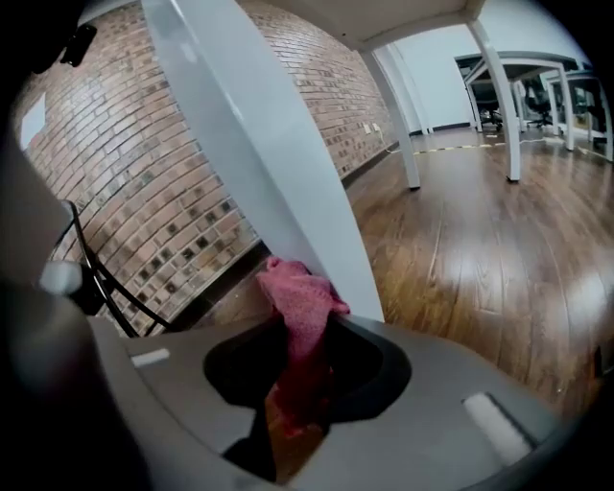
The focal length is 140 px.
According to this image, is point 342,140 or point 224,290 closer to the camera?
point 224,290

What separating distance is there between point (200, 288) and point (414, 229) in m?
0.882

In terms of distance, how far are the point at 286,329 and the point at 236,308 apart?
0.537m

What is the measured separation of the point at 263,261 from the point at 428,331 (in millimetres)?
700

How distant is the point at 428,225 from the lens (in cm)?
39.2

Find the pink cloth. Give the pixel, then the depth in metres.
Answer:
(298,298), 0.090 metres

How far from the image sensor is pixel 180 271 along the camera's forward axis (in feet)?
1.609

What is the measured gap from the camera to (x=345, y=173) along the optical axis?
3.500ft

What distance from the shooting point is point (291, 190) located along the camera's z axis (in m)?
0.070

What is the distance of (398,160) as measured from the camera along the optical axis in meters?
1.163

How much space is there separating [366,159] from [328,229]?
1500 millimetres

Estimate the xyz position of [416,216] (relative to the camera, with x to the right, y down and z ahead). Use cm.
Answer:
(38.9, -9.0, 45.4)

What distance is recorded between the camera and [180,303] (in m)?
0.489

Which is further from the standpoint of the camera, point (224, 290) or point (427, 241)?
point (224, 290)

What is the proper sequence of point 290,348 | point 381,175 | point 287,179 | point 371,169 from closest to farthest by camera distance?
1. point 287,179
2. point 290,348
3. point 381,175
4. point 371,169

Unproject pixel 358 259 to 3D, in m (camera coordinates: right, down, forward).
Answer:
(0.041, 0.015, 0.118)

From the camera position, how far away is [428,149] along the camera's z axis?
1.112 m

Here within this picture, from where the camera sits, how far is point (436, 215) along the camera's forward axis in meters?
0.406
